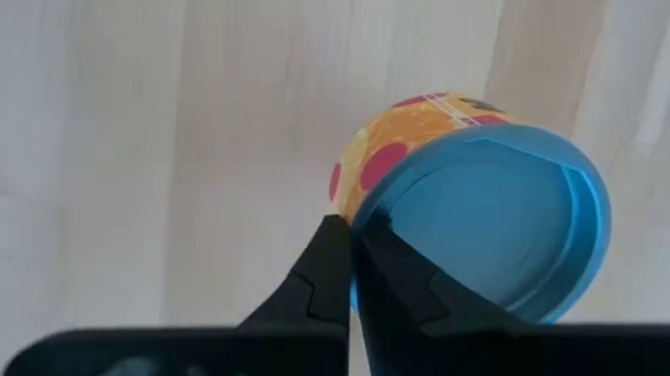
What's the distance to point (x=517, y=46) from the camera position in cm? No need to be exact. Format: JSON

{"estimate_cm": 20}

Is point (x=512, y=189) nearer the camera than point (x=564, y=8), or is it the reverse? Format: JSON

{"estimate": "point (x=512, y=189)"}

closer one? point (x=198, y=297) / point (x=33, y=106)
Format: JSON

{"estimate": "point (x=33, y=106)"}

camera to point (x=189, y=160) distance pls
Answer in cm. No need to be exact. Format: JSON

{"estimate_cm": 19}

